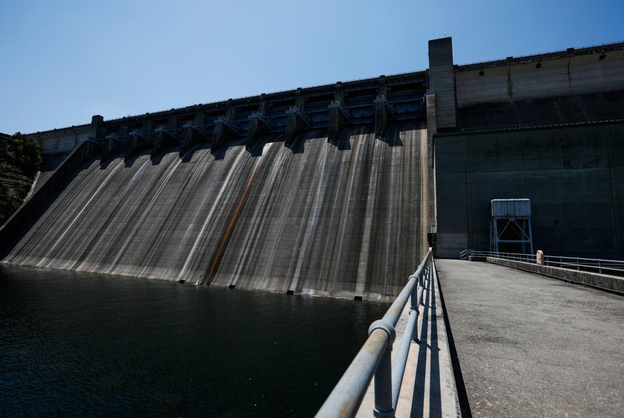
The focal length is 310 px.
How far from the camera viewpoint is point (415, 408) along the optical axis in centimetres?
261

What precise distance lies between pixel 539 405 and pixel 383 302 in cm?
1644

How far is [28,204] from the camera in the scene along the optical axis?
37887 mm

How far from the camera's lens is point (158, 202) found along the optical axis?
3197 centimetres

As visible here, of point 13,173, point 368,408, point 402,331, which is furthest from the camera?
point 13,173

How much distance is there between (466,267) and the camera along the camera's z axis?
16289 millimetres

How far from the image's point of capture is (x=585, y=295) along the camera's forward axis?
8682 mm

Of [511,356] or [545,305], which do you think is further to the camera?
[545,305]

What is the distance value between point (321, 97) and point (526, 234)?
24859 mm

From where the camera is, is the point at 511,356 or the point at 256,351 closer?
the point at 511,356

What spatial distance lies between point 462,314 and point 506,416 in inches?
154

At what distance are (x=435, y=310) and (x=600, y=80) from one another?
32.4m

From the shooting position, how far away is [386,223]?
75.0 ft

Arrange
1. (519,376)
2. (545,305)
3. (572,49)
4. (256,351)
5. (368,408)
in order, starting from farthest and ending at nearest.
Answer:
(572,49)
(256,351)
(545,305)
(519,376)
(368,408)

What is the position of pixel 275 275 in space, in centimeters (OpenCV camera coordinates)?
(-260, 466, 2202)

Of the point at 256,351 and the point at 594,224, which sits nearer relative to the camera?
the point at 256,351

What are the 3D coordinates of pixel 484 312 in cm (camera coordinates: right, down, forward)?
(351, 211, 648)

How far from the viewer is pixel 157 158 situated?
129ft

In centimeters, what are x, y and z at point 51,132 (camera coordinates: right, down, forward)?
(-4403, -1299, 5227)

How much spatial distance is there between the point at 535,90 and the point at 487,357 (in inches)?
1252

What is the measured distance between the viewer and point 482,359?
3.98 m

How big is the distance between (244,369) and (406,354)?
7.95 metres

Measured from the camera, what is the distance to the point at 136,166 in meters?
39.5
